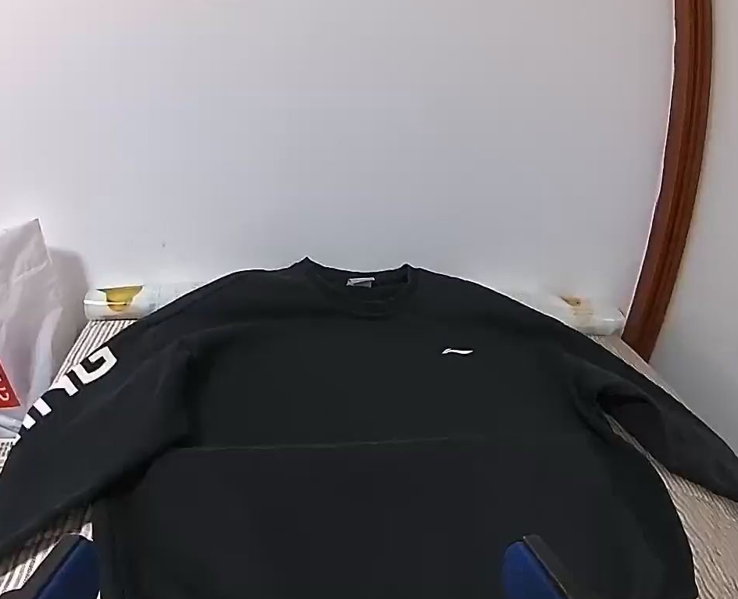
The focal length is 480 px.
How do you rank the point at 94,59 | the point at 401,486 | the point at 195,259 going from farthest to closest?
1. the point at 195,259
2. the point at 94,59
3. the point at 401,486

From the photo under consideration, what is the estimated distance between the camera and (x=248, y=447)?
41.3cm

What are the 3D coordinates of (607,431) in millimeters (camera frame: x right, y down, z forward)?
(275, 135, 486)

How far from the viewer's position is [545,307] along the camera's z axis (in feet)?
2.414

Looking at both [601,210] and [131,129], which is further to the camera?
[601,210]

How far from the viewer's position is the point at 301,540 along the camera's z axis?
0.324 metres

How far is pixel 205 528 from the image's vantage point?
319 millimetres

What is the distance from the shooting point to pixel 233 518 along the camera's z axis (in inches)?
13.13

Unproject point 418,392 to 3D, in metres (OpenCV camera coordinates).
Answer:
(0.057, 0.103, 0.536)

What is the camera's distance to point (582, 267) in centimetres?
73.5

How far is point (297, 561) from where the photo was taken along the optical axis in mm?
305

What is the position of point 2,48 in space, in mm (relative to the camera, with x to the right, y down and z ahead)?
(-480, -394, 465)

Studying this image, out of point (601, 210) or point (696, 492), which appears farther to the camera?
point (601, 210)

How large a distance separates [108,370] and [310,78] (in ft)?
1.446

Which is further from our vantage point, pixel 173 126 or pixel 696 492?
pixel 173 126

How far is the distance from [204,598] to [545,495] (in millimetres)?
307

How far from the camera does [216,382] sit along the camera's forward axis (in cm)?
49.9

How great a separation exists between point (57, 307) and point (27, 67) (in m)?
0.362

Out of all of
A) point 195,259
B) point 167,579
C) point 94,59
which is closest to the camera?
point 167,579

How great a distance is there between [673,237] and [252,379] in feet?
2.357

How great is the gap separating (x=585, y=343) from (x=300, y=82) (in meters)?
0.533

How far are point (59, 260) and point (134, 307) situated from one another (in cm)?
15.3

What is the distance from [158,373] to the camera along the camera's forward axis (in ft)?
1.575
